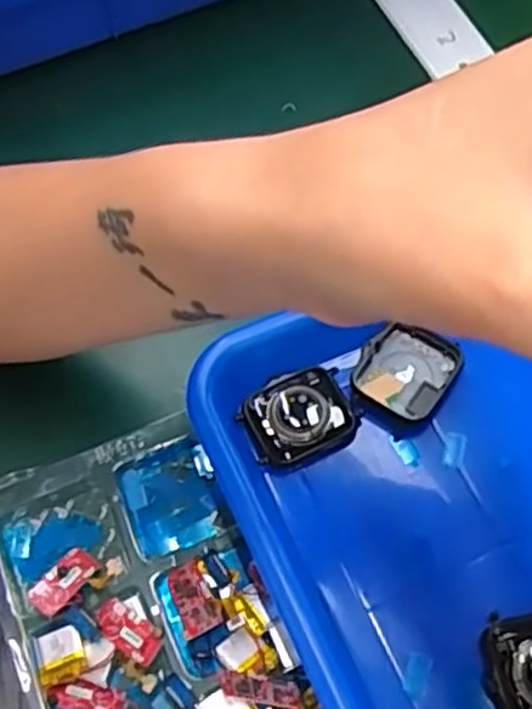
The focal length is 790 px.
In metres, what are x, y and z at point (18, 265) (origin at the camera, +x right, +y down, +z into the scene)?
(-0.077, -0.027, 0.244)

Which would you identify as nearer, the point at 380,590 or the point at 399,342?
the point at 380,590

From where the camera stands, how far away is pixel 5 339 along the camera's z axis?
284 mm

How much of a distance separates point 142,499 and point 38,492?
44mm

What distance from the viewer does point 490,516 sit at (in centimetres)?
32.5

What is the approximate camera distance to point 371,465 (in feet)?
1.078

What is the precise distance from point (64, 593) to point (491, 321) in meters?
0.231

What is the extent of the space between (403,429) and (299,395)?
1.80 inches

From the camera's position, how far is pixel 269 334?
0.328 meters

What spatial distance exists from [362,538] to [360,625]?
0.035m

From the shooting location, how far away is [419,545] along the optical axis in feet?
1.051

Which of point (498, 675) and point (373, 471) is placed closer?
point (498, 675)

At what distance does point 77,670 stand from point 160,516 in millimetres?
70

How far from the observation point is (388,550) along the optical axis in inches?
12.60

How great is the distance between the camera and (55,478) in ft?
1.075

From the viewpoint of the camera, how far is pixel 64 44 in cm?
45.1

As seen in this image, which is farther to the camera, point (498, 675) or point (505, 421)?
point (505, 421)

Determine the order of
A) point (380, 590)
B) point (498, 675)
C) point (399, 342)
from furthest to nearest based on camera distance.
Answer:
point (399, 342)
point (380, 590)
point (498, 675)

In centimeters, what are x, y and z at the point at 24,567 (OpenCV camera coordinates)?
(-10.2, 9.0, 32.2)

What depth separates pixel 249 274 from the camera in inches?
7.41

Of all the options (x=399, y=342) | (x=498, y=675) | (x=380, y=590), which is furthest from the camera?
(x=399, y=342)

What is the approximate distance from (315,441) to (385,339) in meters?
0.057

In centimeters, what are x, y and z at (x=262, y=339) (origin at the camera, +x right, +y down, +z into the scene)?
(-0.2, -0.6, 32.8)
